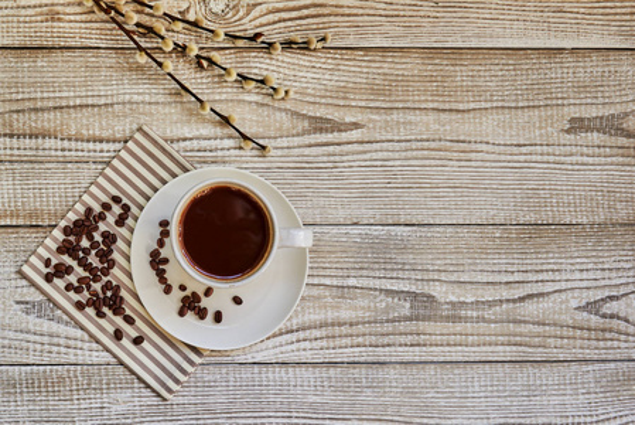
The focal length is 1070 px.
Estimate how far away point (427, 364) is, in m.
0.938
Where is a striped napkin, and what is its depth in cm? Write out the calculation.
Location: (136, 190)
Edge pixels: (133, 136), (142, 380)
Span in the image = √((142 - 133)² + (380 - 136)²) = 244 px
True span ≈ 20.9 cm
Depth = focal length × true span / span in the image = 1070 × 20.9 / 244 = 91.7 cm
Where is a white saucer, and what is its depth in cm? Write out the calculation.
Location: (253, 293)
Edge pixels: (137, 221), (286, 319)
Span in the image = √((286 - 137)² + (319 - 221)²) = 178 px
True span ≈ 15.1 cm
Depth = focal length × true span / span in the image = 1070 × 15.1 / 178 = 90.8 cm
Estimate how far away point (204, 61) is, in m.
0.935
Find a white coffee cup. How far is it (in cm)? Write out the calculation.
Location: (275, 235)
Edge pixels: (170, 230), (311, 240)
Span in the image = √((311 - 170)² + (240 - 230)²) = 141 px
True span ≈ 11.4 cm
Depth = focal length × true span / span in the image = 1070 × 11.4 / 141 = 86.5 cm
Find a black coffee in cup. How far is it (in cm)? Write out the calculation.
Location: (225, 233)
Edge pixels: (197, 193), (253, 271)
Span in the image = √((253 - 197)² + (271 - 193)²) = 96 px
True span ≈ 7.9 cm
Depth = focal length × true span / span in the image = 1070 × 7.9 / 96 = 88.1 cm
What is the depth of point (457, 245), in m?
0.942
